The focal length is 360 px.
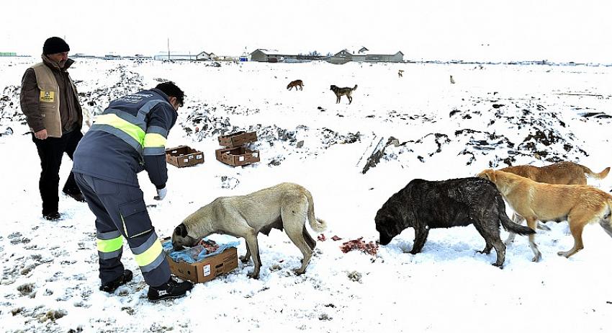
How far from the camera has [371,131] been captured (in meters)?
12.4

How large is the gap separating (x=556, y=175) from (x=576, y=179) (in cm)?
36

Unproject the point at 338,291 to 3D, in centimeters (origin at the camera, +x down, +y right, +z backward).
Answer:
(165, 42, -473)

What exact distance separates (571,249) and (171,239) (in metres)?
6.01

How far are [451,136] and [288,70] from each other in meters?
30.4

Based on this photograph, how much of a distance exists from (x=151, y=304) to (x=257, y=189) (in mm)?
4694

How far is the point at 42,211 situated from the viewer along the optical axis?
21.7ft

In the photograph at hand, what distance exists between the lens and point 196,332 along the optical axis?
12.7 ft

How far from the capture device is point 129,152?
13.3 ft

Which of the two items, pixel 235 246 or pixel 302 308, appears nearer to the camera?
pixel 302 308

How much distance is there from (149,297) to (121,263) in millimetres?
700

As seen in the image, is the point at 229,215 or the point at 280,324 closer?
the point at 280,324

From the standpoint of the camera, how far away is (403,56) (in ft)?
248

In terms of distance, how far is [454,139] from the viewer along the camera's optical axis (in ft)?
31.9

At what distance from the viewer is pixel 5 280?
4.71m

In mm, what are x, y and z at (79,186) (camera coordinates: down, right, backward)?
(234, -2677, -4238)

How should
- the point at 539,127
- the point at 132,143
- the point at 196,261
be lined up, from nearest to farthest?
the point at 132,143 → the point at 196,261 → the point at 539,127

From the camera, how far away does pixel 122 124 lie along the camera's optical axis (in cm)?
402

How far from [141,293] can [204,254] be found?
0.95m

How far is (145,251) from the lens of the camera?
13.6ft

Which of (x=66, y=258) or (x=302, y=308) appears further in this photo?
(x=66, y=258)

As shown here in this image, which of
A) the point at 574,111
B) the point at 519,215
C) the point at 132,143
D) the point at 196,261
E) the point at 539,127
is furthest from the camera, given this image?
the point at 574,111

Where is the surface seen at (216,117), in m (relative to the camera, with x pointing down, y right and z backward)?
(-1.84, -3.39, -13.57)
